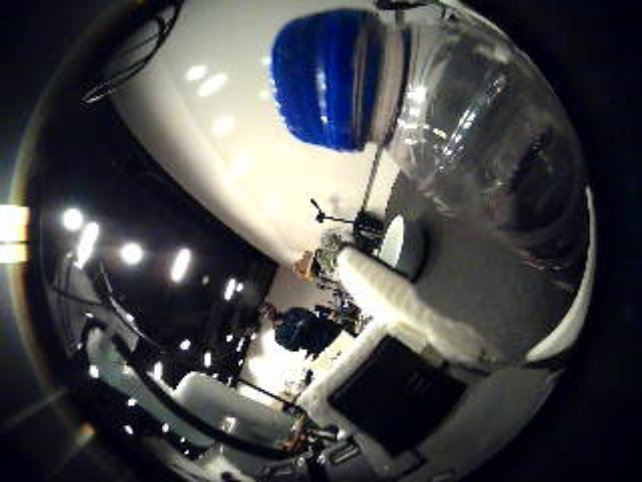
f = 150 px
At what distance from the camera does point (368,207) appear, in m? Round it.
1.26 meters

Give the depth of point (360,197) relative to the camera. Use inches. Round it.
47 inches

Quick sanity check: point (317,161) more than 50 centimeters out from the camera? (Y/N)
Y

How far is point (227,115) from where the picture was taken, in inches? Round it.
30 inches

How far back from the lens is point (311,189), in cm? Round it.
129 centimeters

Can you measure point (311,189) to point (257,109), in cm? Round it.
75 centimeters

